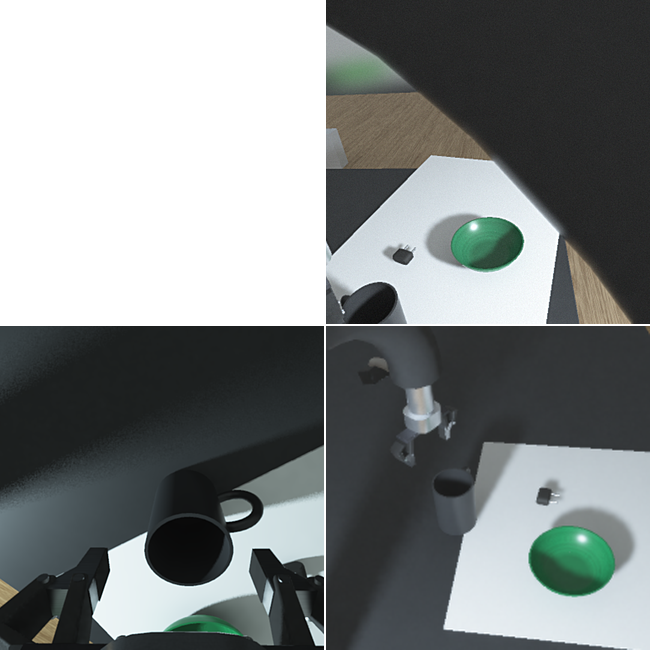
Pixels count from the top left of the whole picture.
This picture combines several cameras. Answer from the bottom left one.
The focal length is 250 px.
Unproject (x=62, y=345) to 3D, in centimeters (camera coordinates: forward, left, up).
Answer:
(24.1, 9.5, 13.6)

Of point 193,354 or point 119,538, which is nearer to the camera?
point 193,354

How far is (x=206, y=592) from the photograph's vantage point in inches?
13.69

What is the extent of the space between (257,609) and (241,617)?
1.10 inches

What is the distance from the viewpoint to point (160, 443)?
27.1 cm

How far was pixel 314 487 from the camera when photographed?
0.903 feet

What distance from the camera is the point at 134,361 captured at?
0.241 m

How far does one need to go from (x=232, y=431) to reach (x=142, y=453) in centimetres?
10.0

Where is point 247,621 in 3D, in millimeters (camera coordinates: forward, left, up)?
(365, -128, -199)

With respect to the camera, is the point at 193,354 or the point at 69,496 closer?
the point at 193,354

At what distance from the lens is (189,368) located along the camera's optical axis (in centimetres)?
24.0

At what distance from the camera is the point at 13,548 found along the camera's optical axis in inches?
13.48

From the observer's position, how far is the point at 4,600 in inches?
66.50

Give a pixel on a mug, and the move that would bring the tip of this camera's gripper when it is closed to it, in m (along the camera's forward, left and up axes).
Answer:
[193, 538], offset (0.143, -0.026, -0.018)

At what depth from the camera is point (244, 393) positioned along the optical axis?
245mm

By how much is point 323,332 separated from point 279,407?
71mm

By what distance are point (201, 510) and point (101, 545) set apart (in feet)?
0.614
